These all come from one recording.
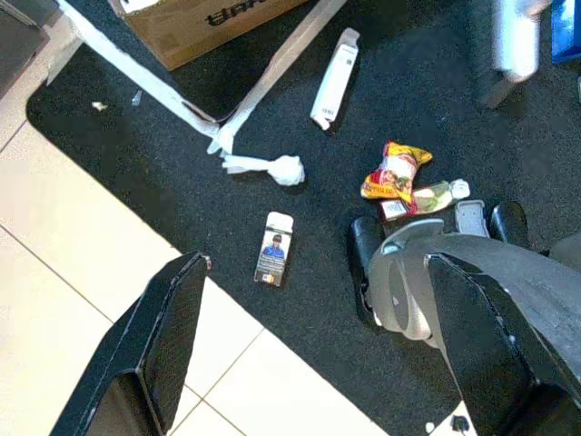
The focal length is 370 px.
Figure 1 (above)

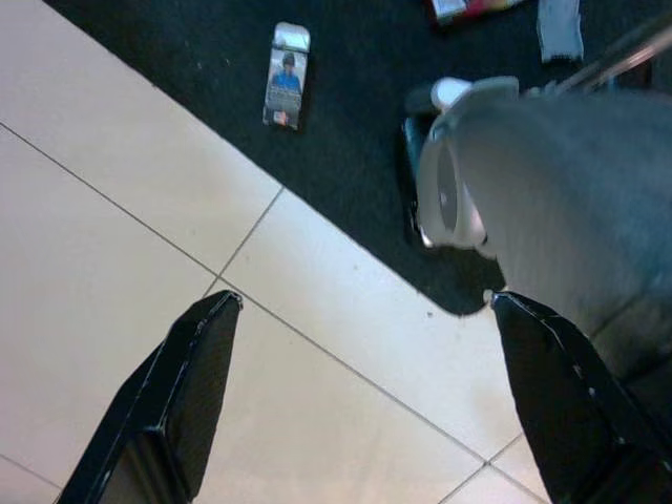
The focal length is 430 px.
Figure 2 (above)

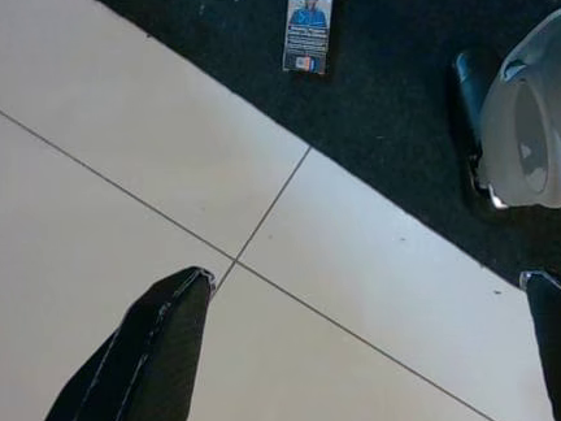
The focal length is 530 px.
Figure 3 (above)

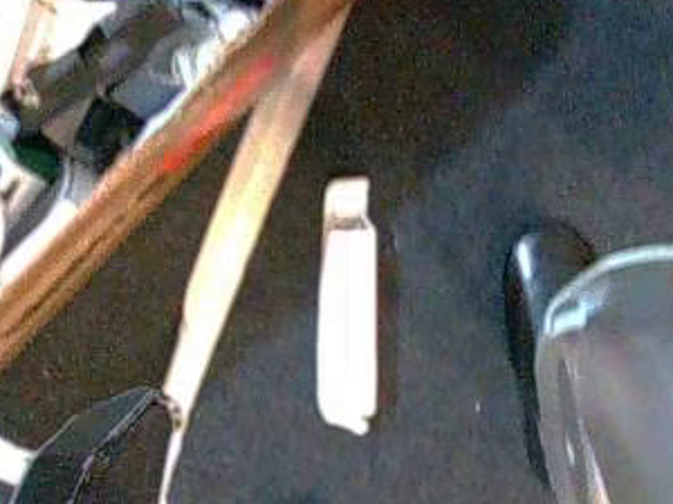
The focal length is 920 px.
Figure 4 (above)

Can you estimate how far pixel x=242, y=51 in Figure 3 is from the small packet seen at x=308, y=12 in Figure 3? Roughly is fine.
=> Around 0.09 m, point to point.
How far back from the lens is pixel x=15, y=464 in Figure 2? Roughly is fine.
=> 0.84 m from the camera.
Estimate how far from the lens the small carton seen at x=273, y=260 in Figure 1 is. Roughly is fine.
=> Roughly 0.63 m from the viewpoint.
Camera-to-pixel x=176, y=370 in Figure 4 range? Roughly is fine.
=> 0.66 m, roughly.
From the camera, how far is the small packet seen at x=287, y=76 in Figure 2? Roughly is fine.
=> Estimated at 0.56 m.
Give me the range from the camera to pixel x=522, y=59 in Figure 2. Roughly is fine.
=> I'd estimate 0.56 m.
